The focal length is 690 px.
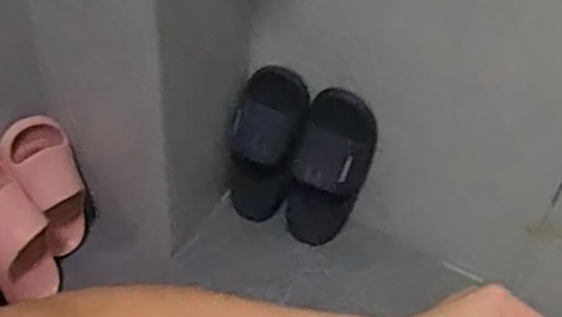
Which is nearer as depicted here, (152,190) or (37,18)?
(37,18)

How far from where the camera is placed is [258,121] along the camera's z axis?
100.8 centimetres

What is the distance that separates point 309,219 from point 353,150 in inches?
5.54

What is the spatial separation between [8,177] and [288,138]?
0.398m

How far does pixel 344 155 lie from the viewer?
1.011 meters

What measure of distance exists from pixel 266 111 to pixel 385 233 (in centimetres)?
26.0

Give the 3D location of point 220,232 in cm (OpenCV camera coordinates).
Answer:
(-9.8, 11.9, 110.7)

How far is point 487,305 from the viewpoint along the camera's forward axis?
470 millimetres

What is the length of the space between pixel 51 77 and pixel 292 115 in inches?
13.59

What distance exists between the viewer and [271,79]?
3.281ft

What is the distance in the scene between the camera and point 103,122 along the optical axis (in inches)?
40.14

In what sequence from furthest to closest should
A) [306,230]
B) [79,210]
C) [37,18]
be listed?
[306,230] > [79,210] > [37,18]

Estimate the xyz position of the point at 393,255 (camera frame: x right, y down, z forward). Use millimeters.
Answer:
(172, 148, 1060)

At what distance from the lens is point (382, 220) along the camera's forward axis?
104.2 centimetres

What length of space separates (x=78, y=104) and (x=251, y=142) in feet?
0.844

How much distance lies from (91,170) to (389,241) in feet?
1.553

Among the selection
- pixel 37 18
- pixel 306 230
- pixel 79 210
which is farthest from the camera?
pixel 306 230

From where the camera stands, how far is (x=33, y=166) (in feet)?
3.128

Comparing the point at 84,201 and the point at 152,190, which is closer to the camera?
the point at 84,201

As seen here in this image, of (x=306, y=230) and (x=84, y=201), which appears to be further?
(x=306, y=230)

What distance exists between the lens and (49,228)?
3.118ft

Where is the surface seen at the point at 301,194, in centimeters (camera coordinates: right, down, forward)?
(3.2, 5.5, 105.8)

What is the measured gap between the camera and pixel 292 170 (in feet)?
3.402
